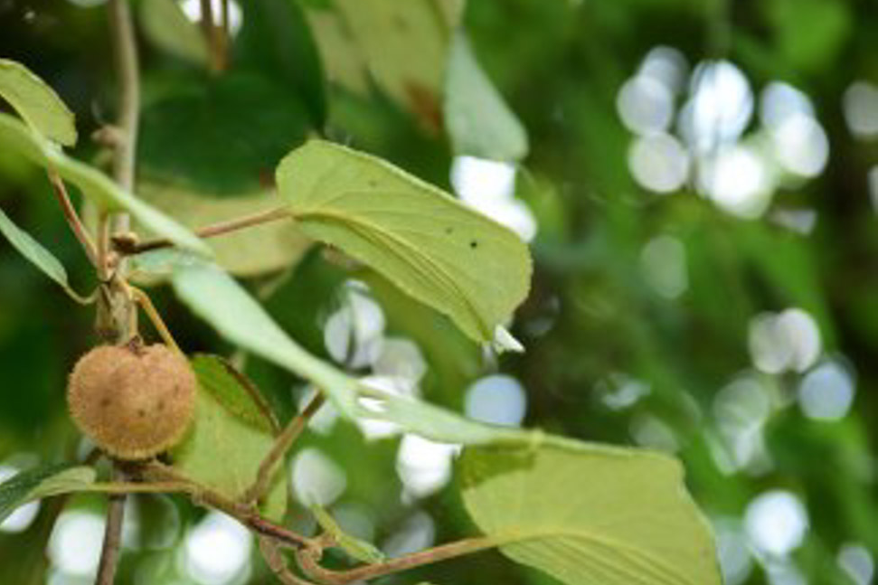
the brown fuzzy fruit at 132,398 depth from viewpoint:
68 cm.
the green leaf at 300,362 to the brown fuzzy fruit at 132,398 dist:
8 cm.
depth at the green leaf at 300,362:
61 cm.
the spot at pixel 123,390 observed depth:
68 cm.
